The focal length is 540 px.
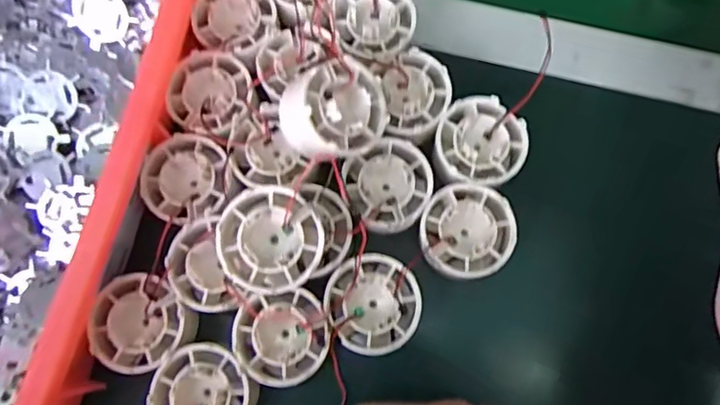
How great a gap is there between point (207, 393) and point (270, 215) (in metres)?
0.109

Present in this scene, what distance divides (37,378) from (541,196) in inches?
13.46

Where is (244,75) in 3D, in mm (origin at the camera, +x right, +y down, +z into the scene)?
(-70, -77, 328)

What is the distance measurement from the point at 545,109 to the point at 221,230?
25.5 cm

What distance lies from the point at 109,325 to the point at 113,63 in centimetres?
16.6

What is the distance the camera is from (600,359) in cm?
38.8

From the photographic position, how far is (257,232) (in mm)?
275

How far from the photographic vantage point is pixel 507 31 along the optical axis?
1.209ft

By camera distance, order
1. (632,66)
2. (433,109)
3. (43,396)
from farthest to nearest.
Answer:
(632,66) → (433,109) → (43,396)

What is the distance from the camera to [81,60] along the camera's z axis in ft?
1.148

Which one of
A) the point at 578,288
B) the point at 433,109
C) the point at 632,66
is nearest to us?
the point at 433,109

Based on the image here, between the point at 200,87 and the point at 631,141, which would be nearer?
the point at 200,87

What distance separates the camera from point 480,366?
1.370 feet

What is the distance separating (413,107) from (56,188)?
21.8 cm

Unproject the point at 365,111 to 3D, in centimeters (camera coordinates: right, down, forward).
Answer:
(0.3, -5.0, 29.4)

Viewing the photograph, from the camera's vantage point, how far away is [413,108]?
0.319 metres

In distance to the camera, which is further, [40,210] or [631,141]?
[631,141]

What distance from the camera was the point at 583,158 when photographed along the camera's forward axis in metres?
0.400

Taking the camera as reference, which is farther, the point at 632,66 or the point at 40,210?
the point at 632,66

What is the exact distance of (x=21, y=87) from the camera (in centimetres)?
34.4

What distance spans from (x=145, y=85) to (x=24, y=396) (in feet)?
0.519

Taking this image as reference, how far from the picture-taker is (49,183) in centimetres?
32.2

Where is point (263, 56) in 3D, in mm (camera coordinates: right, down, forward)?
(-59, -90, 334)
